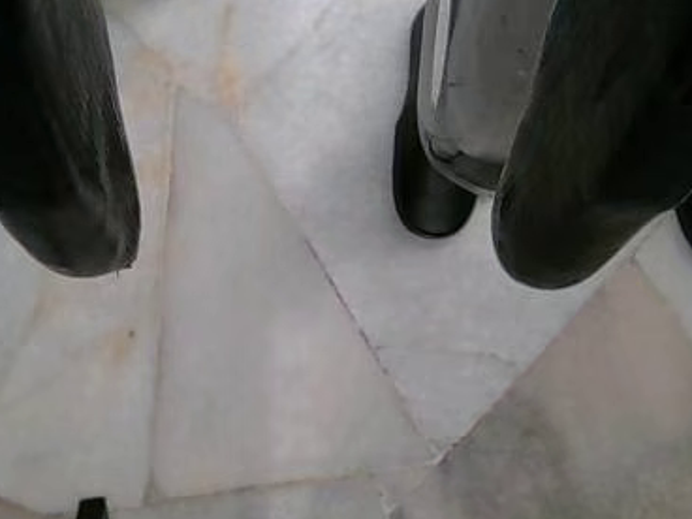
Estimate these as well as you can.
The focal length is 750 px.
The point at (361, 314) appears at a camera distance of 0.617 m.
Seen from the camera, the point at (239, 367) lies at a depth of 0.609 m.
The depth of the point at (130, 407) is 0.602 m.
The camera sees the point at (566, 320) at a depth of 0.625 m.
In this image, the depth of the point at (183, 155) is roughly 0.620 m.
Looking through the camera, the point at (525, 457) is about 0.613 m away.
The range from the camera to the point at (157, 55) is 0.625 m.
